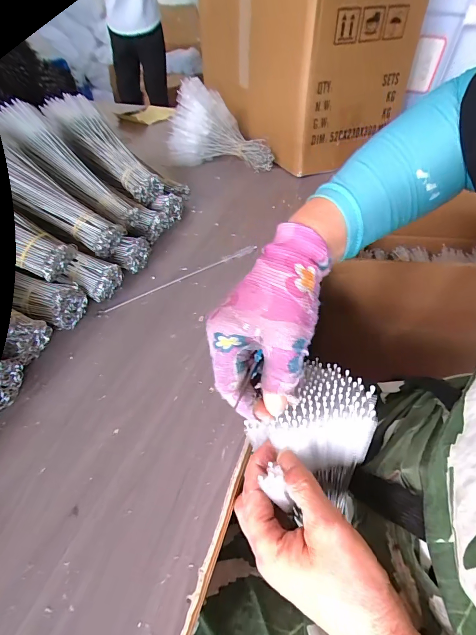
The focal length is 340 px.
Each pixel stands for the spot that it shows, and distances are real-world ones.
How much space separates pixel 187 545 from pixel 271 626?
110mm

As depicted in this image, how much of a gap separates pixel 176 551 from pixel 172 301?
0.870ft

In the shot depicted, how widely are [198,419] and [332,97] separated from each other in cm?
61.5

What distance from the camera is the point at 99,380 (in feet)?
1.113

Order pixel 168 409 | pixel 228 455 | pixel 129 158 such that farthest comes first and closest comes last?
1. pixel 129 158
2. pixel 168 409
3. pixel 228 455

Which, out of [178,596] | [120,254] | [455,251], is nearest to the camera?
[178,596]

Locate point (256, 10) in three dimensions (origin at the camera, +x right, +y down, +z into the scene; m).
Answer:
(0.035, -0.591, 0.660)

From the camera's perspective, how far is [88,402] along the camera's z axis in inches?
12.64

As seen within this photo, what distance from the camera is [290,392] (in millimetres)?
242

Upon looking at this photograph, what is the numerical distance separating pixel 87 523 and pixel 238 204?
524mm

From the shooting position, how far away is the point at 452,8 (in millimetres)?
609

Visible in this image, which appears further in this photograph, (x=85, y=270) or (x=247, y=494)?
(x=85, y=270)

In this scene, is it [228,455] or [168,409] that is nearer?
[228,455]

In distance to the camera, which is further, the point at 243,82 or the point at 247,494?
the point at 243,82

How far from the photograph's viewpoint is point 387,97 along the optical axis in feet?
2.136

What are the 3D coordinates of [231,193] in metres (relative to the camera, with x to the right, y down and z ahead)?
(-0.011, -0.237, 0.655)

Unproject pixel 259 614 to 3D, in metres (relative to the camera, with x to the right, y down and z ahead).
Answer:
(0.017, 0.242, 0.279)

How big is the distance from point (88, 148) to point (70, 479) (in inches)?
20.09

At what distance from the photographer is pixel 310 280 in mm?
236

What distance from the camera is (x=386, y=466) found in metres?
0.286

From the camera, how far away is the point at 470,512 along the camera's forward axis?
6.50 inches

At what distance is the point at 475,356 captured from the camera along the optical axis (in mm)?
609
